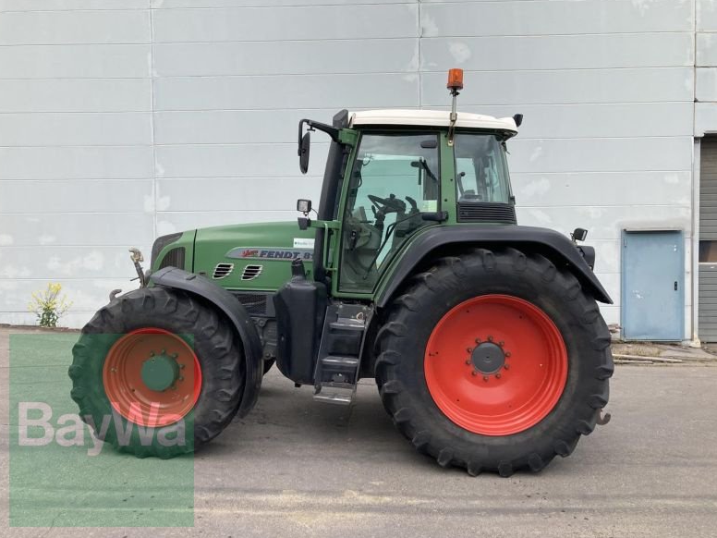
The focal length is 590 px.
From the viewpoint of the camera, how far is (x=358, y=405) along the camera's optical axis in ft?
17.2

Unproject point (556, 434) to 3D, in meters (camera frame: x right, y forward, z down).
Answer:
(1.22, 3.62, 1.02)

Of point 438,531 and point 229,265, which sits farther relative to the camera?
point 229,265

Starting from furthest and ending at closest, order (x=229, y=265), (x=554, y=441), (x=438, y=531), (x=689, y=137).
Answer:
(x=689, y=137), (x=229, y=265), (x=554, y=441), (x=438, y=531)

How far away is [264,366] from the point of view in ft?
16.4

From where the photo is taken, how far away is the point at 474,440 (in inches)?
144

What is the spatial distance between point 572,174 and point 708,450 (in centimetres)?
527

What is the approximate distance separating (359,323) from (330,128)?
4.30 feet

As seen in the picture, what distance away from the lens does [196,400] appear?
385 centimetres

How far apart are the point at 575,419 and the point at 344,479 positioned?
146 cm

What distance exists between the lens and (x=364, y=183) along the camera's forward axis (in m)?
4.10

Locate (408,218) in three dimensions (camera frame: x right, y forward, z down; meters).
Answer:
(0.35, 4.05, -0.35)

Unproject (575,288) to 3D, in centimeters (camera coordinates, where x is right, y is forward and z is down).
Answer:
(133, 362, 12)

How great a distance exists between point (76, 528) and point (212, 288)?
1.60 meters

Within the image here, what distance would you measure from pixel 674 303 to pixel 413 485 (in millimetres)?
6783

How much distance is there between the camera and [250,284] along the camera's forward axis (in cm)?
443

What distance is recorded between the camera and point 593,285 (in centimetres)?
374

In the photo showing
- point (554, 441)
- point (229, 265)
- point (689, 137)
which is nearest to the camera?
point (554, 441)

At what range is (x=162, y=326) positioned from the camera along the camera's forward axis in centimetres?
380

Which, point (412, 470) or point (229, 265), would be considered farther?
point (229, 265)

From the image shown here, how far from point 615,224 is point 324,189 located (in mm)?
6051

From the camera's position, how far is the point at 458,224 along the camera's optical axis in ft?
13.0

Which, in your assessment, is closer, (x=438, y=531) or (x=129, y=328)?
(x=438, y=531)
